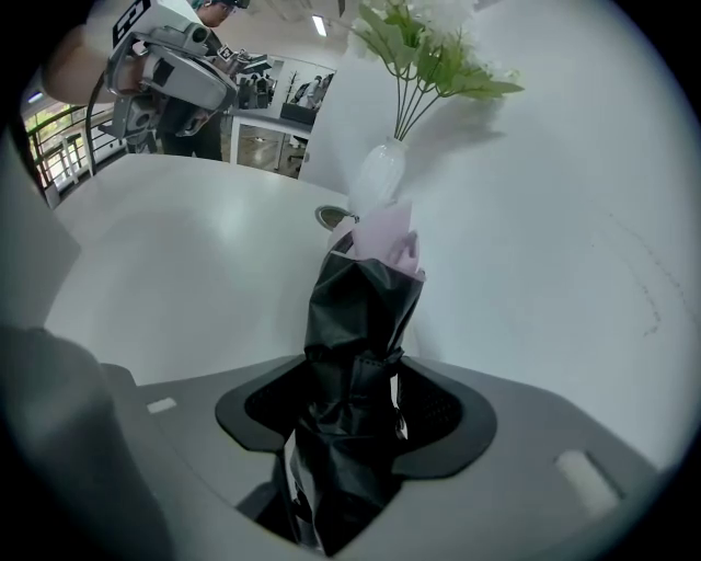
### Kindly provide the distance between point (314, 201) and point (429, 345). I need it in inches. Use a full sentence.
Taking depth into account, point (314, 201) and point (429, 345) are 9.5 inches apart.

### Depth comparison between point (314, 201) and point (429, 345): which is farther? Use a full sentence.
Depth comparison of point (314, 201) and point (429, 345): the farther is point (314, 201).

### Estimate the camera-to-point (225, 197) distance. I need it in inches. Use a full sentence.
The distance from the camera to point (225, 197) is 6.7 inches.

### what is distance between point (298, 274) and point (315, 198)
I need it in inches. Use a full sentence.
Point (298, 274) and point (315, 198) are 5.9 inches apart.

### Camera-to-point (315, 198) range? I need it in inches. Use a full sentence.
The range from the camera to point (315, 198) is 9.5 inches.

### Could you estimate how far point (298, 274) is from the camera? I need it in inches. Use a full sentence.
Point (298, 274) has a depth from the camera of 6.0 inches.

